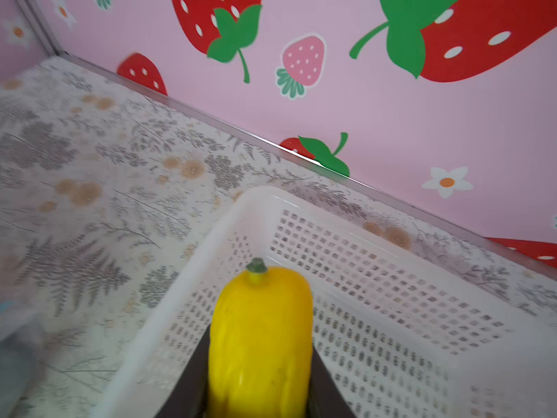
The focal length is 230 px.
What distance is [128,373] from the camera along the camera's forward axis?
0.18 meters

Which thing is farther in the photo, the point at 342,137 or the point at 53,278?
the point at 342,137

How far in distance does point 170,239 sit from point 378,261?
282 millimetres

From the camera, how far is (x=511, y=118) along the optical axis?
0.31m

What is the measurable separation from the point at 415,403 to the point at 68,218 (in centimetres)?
51.2

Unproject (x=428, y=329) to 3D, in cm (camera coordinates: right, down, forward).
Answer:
(18.1, 13.6, 30.9)

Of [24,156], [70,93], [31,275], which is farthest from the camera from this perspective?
[70,93]

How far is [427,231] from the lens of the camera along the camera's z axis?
416 mm

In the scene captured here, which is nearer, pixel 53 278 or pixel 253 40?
pixel 53 278

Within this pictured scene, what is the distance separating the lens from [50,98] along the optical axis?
44.4cm

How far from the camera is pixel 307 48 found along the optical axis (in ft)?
1.12

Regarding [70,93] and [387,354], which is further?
[70,93]

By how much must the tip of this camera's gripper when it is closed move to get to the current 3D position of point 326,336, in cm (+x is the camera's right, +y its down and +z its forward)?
(6.8, 10.1, 21.0)

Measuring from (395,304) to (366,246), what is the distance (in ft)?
0.30

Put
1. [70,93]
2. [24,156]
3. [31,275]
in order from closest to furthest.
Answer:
[31,275] → [24,156] → [70,93]

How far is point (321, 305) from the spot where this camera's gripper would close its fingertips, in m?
0.25

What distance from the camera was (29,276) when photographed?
0.28 m

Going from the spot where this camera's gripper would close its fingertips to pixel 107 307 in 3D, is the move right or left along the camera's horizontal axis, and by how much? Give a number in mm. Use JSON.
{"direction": "left", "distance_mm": 208}

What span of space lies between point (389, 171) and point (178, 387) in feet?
1.44

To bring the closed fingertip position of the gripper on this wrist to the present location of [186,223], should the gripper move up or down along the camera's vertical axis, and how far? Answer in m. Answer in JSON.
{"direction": "up", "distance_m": 0.027}

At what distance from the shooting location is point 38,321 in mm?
262

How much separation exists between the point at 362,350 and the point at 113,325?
309 millimetres

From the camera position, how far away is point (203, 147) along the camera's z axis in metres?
0.44

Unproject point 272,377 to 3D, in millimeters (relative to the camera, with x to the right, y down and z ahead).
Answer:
(-2, 41, 62)

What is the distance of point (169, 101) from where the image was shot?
0.50 meters

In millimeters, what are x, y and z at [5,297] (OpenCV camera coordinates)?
(-348, 106, 267)

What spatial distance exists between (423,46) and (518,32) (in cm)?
8.0
